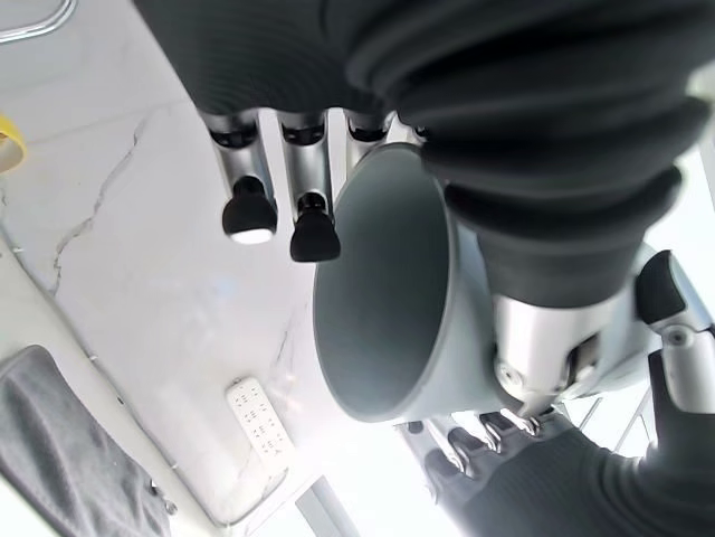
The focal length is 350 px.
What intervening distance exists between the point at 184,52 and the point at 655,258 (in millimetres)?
148

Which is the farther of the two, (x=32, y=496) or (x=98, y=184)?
(x=98, y=184)

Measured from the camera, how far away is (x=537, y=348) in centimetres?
10.7

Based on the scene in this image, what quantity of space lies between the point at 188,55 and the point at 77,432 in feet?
1.860

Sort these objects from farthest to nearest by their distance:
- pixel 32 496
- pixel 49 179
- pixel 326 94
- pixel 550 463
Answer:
1. pixel 49 179
2. pixel 32 496
3. pixel 550 463
4. pixel 326 94

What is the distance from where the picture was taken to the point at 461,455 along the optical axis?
156 mm

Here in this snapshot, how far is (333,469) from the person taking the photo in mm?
797

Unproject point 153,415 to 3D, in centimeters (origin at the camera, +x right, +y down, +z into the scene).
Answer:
(-37.9, 22.4, 62.7)

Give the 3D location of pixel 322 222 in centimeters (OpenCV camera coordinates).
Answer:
(-1.5, -2.6, 12.8)

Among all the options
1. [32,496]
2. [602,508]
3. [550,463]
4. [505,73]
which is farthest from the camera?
[32,496]

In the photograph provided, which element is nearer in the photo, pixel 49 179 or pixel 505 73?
pixel 505 73

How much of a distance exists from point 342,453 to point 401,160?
2.637ft

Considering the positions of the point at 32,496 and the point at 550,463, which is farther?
the point at 32,496

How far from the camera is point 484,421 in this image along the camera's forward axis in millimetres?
155

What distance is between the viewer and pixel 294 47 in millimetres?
65

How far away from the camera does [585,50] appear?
0.046 metres

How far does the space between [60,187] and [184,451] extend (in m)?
0.514

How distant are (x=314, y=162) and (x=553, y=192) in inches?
3.28

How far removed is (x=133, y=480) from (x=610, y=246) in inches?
28.97

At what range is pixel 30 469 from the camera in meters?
0.301

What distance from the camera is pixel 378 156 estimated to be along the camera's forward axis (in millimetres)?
144

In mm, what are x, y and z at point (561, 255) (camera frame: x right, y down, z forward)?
(44, -8, 78)

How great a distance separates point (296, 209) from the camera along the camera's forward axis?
13.4cm
